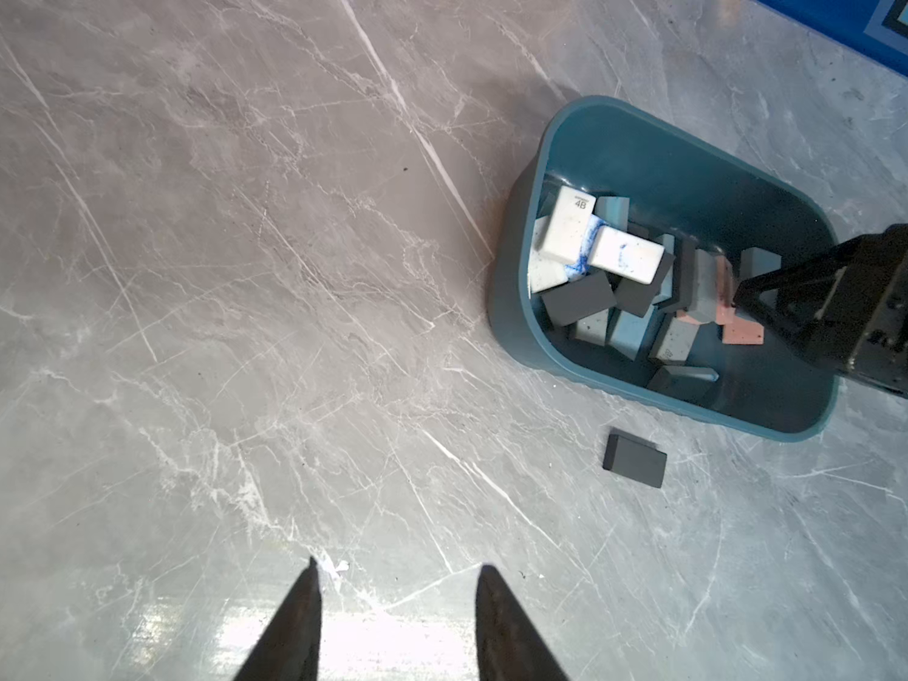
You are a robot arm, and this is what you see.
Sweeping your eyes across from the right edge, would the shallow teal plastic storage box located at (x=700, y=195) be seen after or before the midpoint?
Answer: before
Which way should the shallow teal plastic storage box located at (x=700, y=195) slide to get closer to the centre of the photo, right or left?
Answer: left
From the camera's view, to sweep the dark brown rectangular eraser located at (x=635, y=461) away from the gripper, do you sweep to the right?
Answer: yes
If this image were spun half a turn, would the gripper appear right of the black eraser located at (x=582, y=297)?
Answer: yes
